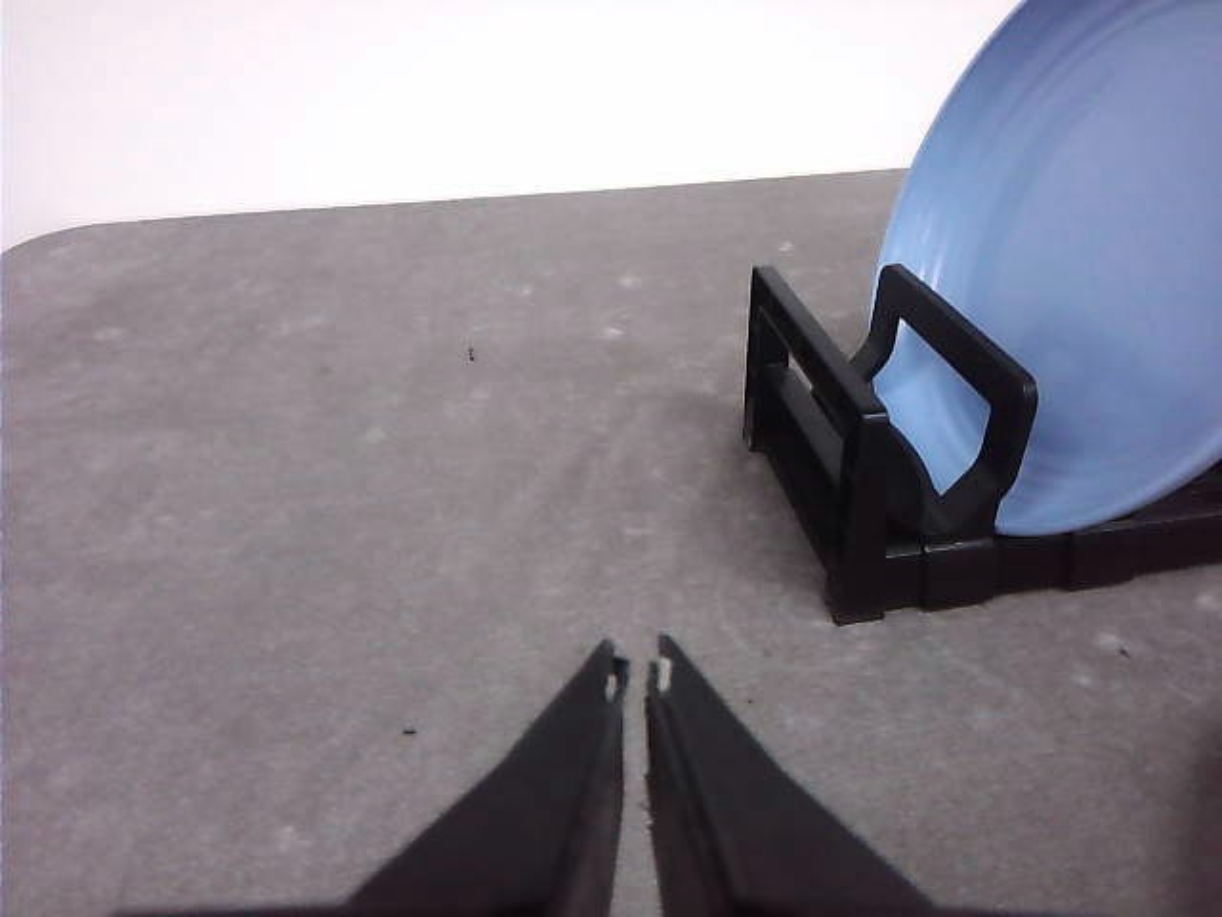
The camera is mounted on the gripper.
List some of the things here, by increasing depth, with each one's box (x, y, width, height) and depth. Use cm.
1. black dish rack: [745, 266, 477, 357]; 27.2 cm
2. light blue plate: [876, 0, 346, 535]; 32.3 cm

